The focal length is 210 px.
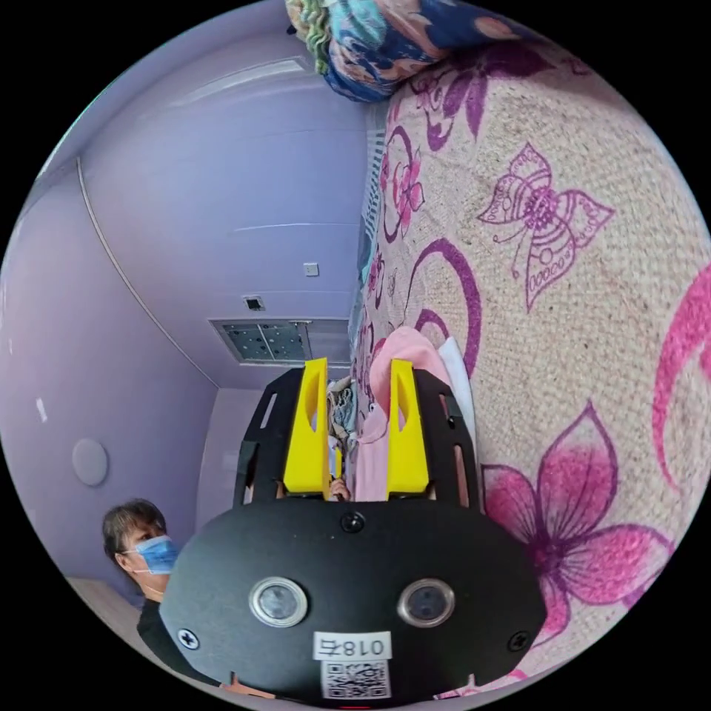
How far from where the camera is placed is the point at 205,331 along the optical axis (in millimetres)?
2017

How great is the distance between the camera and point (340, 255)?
1.371 meters

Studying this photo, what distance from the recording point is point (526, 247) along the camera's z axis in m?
0.086

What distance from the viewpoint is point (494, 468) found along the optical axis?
109 millimetres

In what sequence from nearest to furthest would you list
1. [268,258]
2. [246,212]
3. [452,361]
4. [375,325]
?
[452,361]
[375,325]
[246,212]
[268,258]

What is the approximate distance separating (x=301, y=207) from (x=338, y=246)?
14.31 inches

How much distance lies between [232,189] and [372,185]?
887mm

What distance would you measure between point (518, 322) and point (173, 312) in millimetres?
2644

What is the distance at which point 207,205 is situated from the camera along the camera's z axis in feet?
3.036

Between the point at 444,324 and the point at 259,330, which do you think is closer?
the point at 444,324

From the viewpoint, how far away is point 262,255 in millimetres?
1330

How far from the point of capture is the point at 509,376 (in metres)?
0.109

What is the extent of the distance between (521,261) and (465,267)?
0.065 m

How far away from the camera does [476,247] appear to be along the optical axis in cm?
13.6

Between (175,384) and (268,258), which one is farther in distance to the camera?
(175,384)

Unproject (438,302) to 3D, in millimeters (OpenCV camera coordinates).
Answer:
(89, -63, 208)

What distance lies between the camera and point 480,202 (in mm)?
117

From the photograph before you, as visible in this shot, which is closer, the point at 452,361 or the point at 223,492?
the point at 452,361

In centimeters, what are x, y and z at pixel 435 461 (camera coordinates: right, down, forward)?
(2.8, 3.5, 6.6)

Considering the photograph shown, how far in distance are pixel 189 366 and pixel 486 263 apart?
344.4cm

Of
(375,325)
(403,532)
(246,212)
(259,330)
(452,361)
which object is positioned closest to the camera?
(403,532)

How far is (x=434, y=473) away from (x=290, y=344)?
7.930ft

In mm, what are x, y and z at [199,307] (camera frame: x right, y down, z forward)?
(-1549, -536, 1702)
